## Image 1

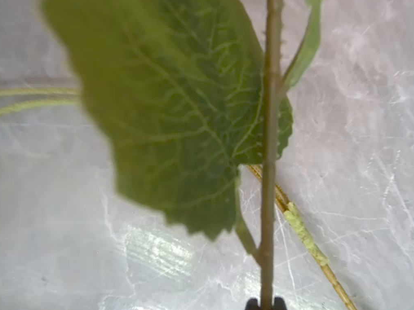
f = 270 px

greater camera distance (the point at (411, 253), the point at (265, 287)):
the point at (411, 253)
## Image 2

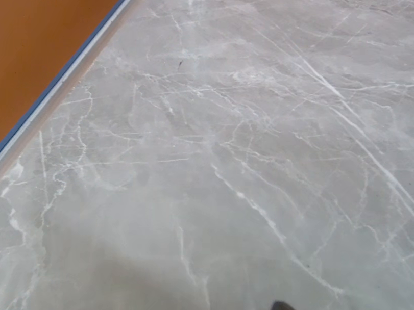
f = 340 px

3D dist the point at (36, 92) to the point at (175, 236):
20.3 centimetres
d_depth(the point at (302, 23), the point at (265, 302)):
11.5 centimetres
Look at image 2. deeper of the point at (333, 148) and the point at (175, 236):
the point at (333, 148)
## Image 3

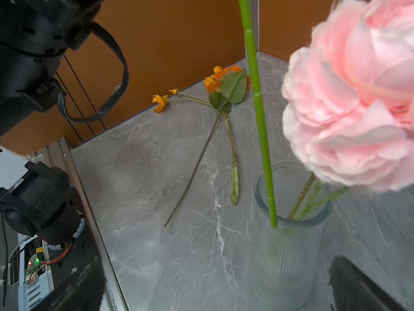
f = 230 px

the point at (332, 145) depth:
8.1 centimetres
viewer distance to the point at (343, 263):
8.6 centimetres
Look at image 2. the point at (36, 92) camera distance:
30.0 centimetres
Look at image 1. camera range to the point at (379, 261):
18.0 centimetres
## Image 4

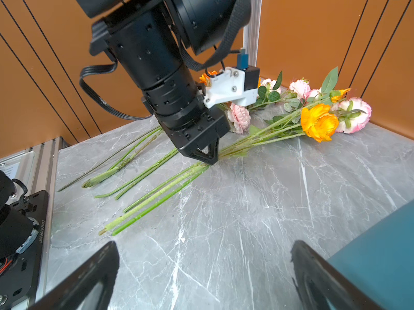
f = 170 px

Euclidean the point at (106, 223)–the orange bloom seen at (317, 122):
44.0 centimetres
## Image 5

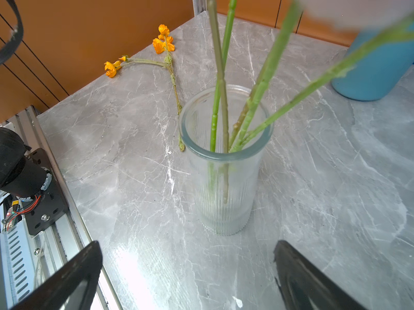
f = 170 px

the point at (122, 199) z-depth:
31.3 centimetres
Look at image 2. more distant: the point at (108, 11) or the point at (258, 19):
the point at (108, 11)
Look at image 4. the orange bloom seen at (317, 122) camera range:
34.9 centimetres
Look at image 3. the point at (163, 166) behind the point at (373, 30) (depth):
46.4 centimetres
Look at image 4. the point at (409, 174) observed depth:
32.7 centimetres
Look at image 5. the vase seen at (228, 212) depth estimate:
19.5 centimetres
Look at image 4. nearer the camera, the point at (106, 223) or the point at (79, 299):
the point at (79, 299)
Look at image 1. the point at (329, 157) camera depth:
18.7 centimetres
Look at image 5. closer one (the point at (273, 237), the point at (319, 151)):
the point at (273, 237)
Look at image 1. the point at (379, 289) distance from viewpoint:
17.9 centimetres
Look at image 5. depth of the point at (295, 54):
49.0 centimetres
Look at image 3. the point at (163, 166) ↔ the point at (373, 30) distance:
49.2 centimetres
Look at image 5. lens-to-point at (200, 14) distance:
68.2 centimetres
